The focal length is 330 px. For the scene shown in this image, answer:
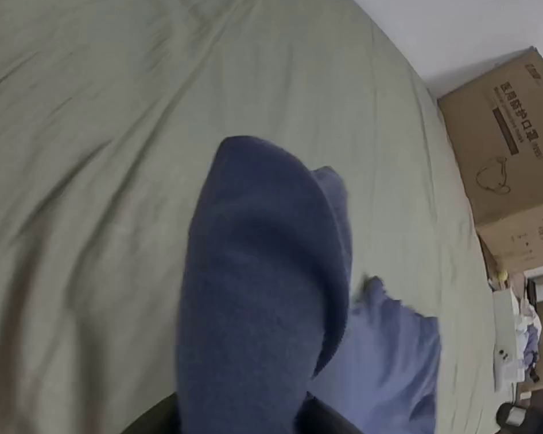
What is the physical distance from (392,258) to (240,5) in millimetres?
376

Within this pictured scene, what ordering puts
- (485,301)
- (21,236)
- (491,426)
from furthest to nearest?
(485,301) → (491,426) → (21,236)

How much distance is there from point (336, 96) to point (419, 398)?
0.417 meters

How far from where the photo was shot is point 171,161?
0.710 ft

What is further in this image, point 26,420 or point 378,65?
point 378,65

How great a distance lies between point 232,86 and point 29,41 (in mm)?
181

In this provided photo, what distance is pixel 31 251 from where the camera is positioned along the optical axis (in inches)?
5.34

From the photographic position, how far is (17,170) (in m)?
0.141

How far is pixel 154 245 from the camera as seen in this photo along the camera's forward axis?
188mm

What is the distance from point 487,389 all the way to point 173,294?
32.25 inches

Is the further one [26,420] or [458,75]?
[458,75]

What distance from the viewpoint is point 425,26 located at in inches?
36.52

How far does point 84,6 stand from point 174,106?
0.123 metres

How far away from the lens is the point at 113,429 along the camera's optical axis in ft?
0.437

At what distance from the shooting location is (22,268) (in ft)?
0.427

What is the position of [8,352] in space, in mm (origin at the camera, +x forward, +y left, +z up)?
(112, 124, -63)

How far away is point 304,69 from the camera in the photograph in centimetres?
40.5

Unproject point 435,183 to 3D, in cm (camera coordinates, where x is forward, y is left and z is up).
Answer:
(66.6, -36.4, 7.8)

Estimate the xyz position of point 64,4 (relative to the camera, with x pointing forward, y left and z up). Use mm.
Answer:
(190, 160, 175)

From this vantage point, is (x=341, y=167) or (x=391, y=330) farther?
(x=341, y=167)

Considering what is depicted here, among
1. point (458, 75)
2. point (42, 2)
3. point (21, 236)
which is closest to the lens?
point (21, 236)

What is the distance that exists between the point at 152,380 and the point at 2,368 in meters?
0.082

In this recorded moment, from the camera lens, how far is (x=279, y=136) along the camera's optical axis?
311 millimetres
